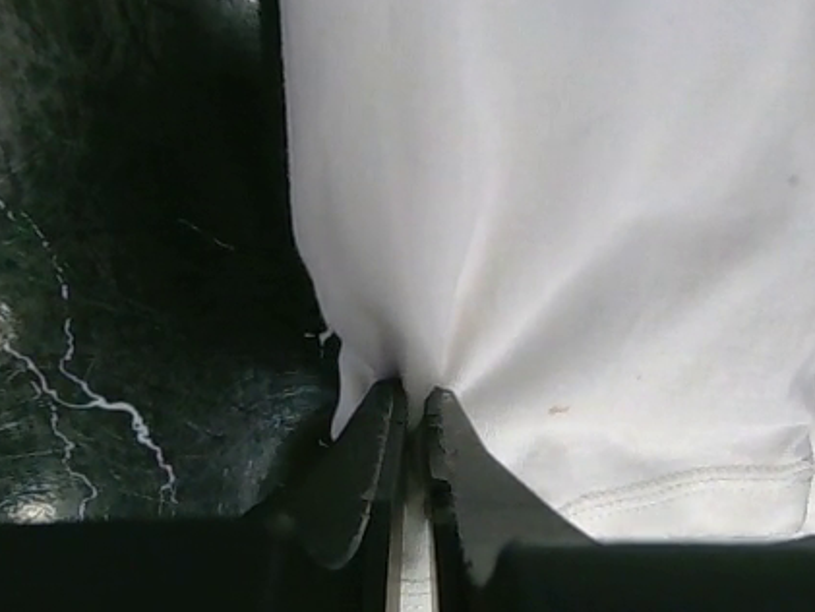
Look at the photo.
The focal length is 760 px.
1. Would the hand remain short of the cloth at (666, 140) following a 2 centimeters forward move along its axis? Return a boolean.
true
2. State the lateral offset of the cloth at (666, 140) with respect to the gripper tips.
1.9 inches to the right
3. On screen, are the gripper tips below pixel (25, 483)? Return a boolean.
false
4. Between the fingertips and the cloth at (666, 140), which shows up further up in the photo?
the cloth at (666, 140)
